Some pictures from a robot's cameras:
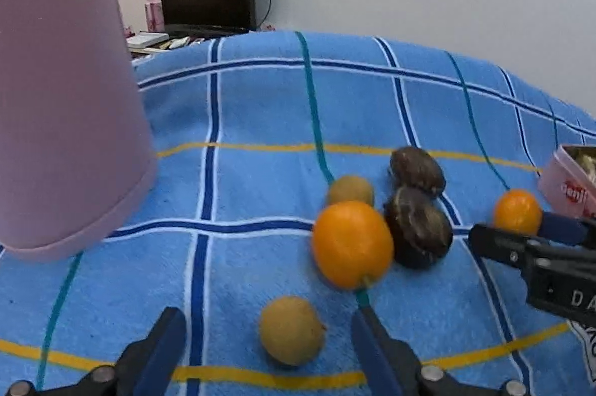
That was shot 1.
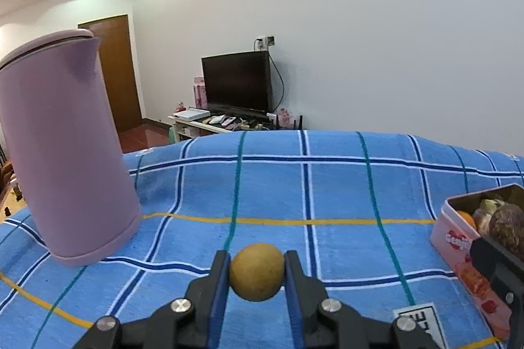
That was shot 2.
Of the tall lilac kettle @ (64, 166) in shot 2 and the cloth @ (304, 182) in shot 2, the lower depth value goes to the tall lilac kettle.
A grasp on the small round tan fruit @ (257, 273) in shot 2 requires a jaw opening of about 0.024 meters.
